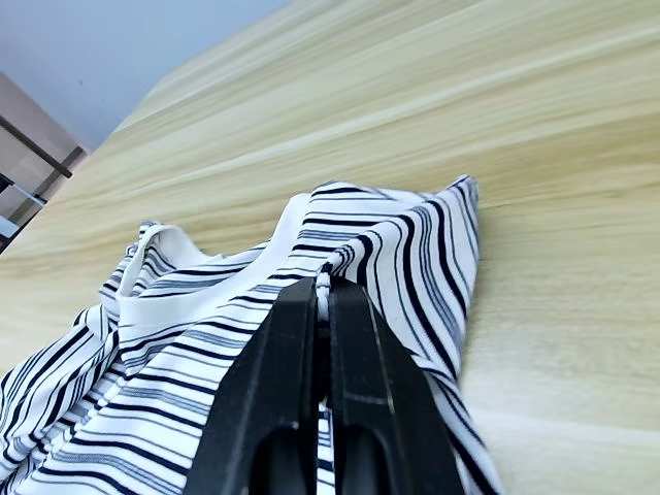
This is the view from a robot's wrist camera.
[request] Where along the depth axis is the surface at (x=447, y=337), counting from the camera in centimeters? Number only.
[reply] 11.6
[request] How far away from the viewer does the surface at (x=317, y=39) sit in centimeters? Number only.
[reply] 43.8
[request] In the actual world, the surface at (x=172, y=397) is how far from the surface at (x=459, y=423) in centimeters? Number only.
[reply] 12.8
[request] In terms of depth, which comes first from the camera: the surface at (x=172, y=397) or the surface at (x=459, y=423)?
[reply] surface at (x=459, y=423)
